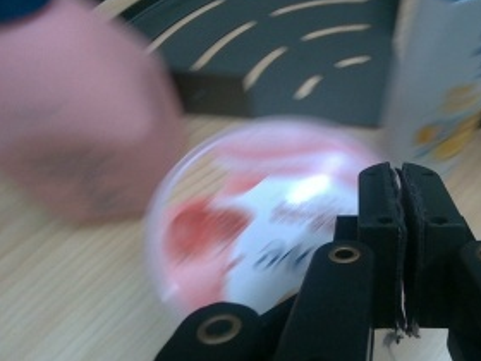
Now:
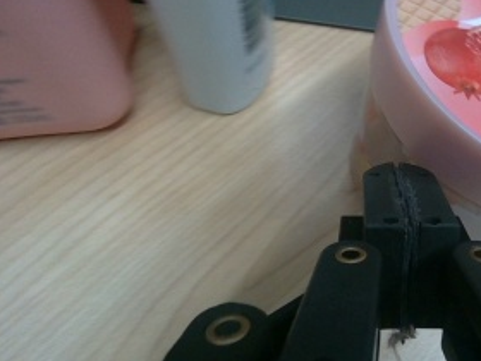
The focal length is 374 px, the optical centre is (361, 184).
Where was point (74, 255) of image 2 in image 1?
[152, 296]
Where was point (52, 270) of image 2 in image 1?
[139, 306]
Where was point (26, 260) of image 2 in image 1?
[123, 299]
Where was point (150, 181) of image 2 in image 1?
hidden
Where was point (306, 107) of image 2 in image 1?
hidden
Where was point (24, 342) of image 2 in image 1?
[125, 352]
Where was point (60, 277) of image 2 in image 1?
[144, 311]
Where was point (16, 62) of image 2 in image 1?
[127, 179]
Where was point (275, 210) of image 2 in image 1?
hidden
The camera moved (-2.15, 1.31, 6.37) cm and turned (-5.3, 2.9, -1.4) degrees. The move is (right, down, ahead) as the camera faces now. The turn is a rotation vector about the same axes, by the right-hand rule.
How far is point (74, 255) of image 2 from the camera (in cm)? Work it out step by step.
Match in image 1: (152, 296)
Lens distortion: small
Without the rotation = (152, 296) rotated by (5.3, -2.9, 1.4) degrees = (129, 257)
Disparity in x = 129 - 74 = 55 px
Pixels from centre = 129 - 361 = -232 px
Depth = (focal length * move right - pixels from centre * move ahead) / disparity = (374 * (-2.15) - (-232) * 6.37) / 55 = (-804.1 - (-1477.84)) / 55 = 673.74 / 55 = 12.2 cm
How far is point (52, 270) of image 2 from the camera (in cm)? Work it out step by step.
Match in image 1: (139, 306)
Lens distortion: small
Without the rotation = (139, 306) rotated by (5.3, -2.9, 1.4) degrees = (116, 266)
Disparity in x = 116 - 52 = 64 px
Pixels from centre = 116 - 361 = -245 px
Depth = (focal length * move right - pixels from centre * move ahead) / disparity = (374 * (-2.15) - (-245) * 6.37) / 64 = (-804.1 - (-1560.65)) / 64 = 756.55 / 64 = 11.8 cm
